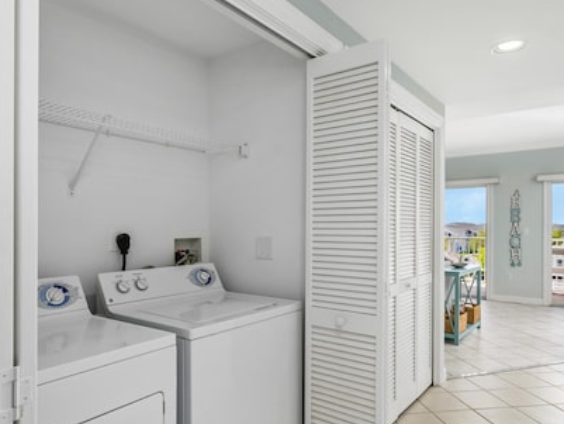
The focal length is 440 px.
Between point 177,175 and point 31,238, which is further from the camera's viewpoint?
point 177,175

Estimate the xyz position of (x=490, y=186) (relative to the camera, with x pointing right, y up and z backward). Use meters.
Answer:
(3.49, 0.41, -7.48)

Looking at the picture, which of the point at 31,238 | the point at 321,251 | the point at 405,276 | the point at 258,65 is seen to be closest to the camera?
the point at 31,238

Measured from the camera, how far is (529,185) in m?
7.11

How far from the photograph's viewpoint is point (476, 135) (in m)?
6.29

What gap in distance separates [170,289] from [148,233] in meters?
0.34

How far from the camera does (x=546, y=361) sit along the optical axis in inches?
165

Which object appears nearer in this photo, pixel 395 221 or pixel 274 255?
pixel 274 255

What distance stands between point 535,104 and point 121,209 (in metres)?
3.58

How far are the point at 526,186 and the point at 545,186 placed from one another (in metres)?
0.25

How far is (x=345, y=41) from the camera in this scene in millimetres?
2303

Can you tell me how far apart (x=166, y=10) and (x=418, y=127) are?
6.49 ft

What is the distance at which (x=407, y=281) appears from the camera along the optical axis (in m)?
3.02

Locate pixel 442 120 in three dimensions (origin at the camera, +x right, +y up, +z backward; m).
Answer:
(1.31, 0.74, -3.68)

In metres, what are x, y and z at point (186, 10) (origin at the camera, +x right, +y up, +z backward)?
(-0.45, 0.94, -2.11)

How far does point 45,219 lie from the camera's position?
190cm

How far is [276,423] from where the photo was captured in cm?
192

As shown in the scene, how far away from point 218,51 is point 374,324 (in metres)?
1.72

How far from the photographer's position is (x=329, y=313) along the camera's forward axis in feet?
6.51

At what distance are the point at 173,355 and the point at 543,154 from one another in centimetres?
727

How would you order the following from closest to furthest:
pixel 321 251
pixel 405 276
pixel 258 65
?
pixel 321 251, pixel 258 65, pixel 405 276

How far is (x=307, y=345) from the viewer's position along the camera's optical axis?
2042 millimetres

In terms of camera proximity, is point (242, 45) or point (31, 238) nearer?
point (31, 238)
